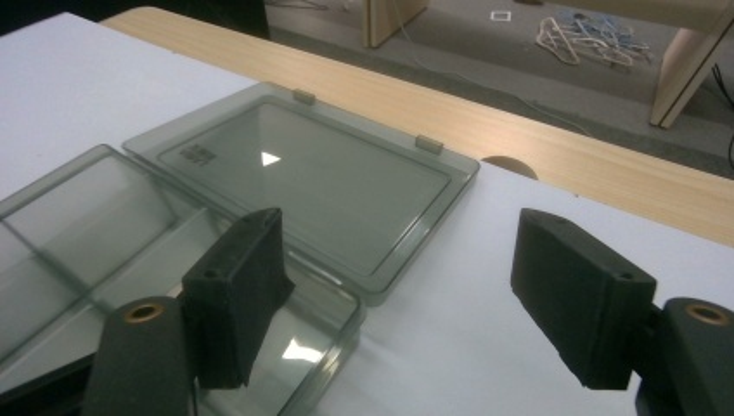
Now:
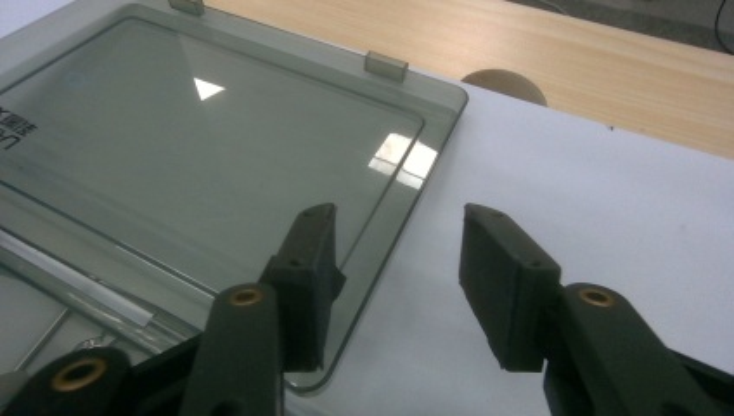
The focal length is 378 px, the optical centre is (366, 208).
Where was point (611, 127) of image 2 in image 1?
[577, 195]
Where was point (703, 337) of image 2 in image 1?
hidden
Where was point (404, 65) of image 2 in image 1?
[440, 144]
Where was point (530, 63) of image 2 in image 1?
[529, 155]
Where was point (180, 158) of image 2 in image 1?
[291, 185]
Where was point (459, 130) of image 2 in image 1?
[473, 188]
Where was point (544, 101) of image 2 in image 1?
[535, 177]
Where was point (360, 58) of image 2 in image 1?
[413, 138]
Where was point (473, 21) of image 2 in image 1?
[491, 125]
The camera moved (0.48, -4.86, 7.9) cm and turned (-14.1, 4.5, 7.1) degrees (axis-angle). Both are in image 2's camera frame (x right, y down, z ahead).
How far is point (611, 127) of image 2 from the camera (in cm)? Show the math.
Same point in image 1: (577, 195)
Lens distortion: small
Corrected for the turn = (577, 195) rotated by (14.1, -4.5, -7.1) degrees = (539, 77)
Shift in x = 539 - 611 = -72 px
Pixels from centre = 539 - 366 = 173 px
Depth = (focal length * move right - pixels from centre * move ahead) / shift = (378 * 0.48 - 173 * 7.9) / (-72) = (181.44 - 1366.7) / (-72) = -1185.26 / (-72) = 16.5 cm
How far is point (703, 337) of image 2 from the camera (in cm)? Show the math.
Same point in image 1: hidden, so can't triangulate
Estimated depth ≈ 12.7 cm
